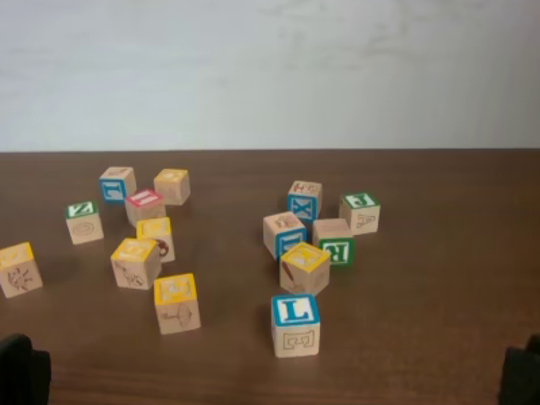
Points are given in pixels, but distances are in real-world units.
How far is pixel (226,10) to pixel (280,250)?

32.4 cm.

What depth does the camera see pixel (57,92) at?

60.5 cm.

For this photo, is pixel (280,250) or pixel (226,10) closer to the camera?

Pixel (280,250).

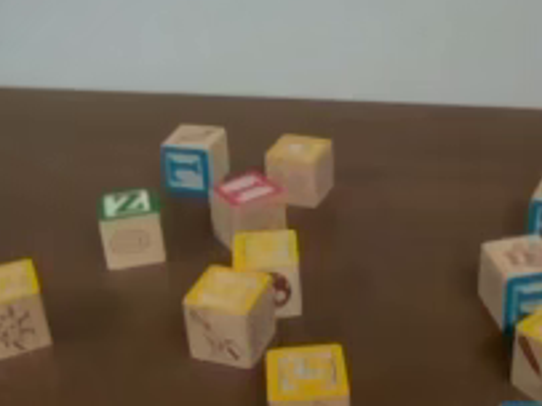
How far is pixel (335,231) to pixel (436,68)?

19.1 cm.

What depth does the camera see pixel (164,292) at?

44.7 cm.

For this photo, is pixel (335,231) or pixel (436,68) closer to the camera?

Pixel (335,231).

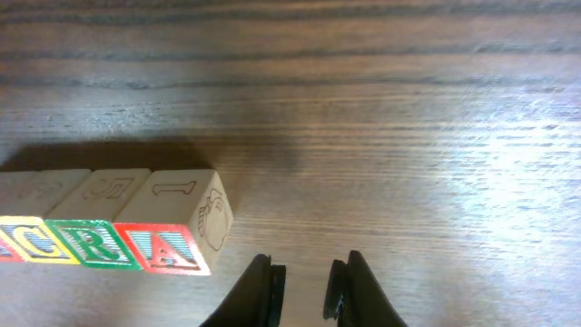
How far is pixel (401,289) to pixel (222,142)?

11.9 cm.

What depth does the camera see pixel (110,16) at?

9.2 cm.

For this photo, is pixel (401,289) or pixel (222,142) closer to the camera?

Pixel (222,142).

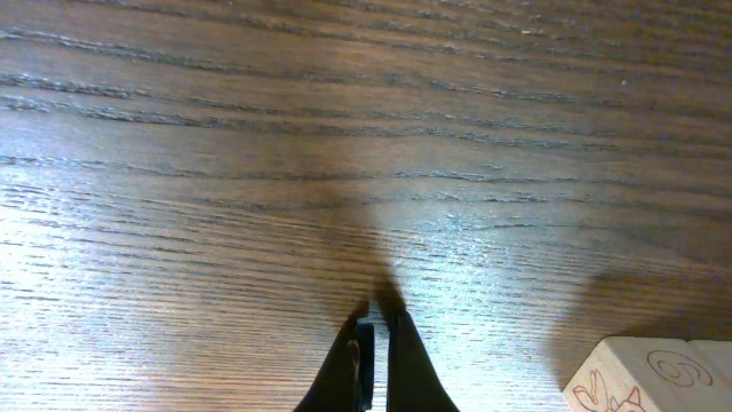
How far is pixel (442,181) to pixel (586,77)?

3.3 cm.

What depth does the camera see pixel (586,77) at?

6.9 cm.

